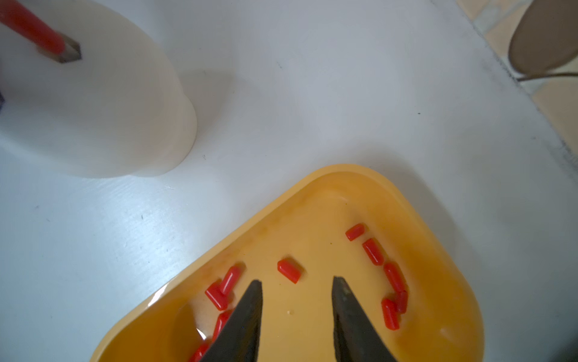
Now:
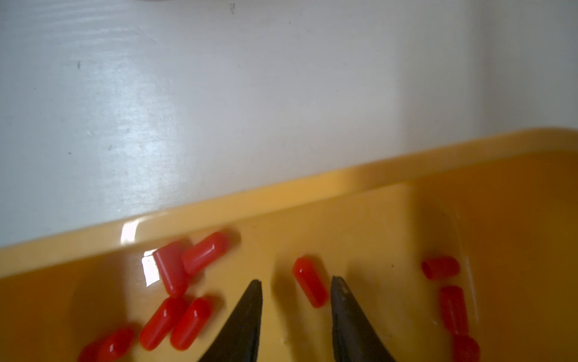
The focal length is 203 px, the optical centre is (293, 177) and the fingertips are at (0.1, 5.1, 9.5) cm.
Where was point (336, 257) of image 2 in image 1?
[299, 252]
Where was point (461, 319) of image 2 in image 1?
[380, 254]
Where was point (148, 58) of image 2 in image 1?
[172, 198]
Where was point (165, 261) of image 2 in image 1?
[211, 293]
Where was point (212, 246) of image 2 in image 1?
[231, 274]
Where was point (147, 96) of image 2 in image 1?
[178, 216]
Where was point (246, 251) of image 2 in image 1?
[250, 270]
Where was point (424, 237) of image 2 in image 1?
[340, 219]
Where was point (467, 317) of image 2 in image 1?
[386, 252]
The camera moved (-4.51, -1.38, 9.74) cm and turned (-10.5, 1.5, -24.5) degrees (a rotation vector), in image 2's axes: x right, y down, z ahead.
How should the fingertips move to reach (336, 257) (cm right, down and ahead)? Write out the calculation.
In image 1: (299, 252)
Lens distortion: small
Corrected for the turn = (299, 252) rotated by (10.5, -1.5, 24.5) degrees = (271, 208)
Shift in x = 271 - 336 = -65 px
Pixels from centre = 271 - 293 = -22 px
Depth = (focal length · move right - pixels from centre · move ahead) / shift = (203 · (-4.51) - (-22) · 9.74) / (-65) = (-915.53 - (-214.28)) / (-65) = -701.25 / (-65) = 10.8 cm
Right of the camera ≈ 2.3 cm
Down from the camera ≈ 4.0 cm
Offset = (right, down, depth) - fingertips = (2.3, 4.0, 10.8) - (0.1, 5.1, 9.5) = (2.2, -1.1, 1.3) cm
Would the fingertips close on that exact spot? no
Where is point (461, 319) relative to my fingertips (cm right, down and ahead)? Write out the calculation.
In image 1: (380, 254)
Lens distortion: small
Corrected for the turn = (380, 254) rotated by (10.5, -1.5, 24.5) degrees = (339, 240)
Shift in x = 339 - 461 = -122 px
Pixels from centre = 339 - 293 = 46 px
Depth = (focal length · move right - pixels from centre · move ahead) / shift = (203 · (-4.51) - 46 · 9.74) / (-122) = (-915.53 - 448.04) / (-122) = -1363.57 / (-122) = 11.2 cm
Right of the camera ≈ 9.3 cm
Down from the camera ≈ 7.4 cm
Offset = (right, down, depth) - fingertips = (9.3, 7.4, 11.2) - (0.1, 5.1, 9.5) = (9.2, 2.3, 1.7) cm
Would the fingertips close on that exact spot? no
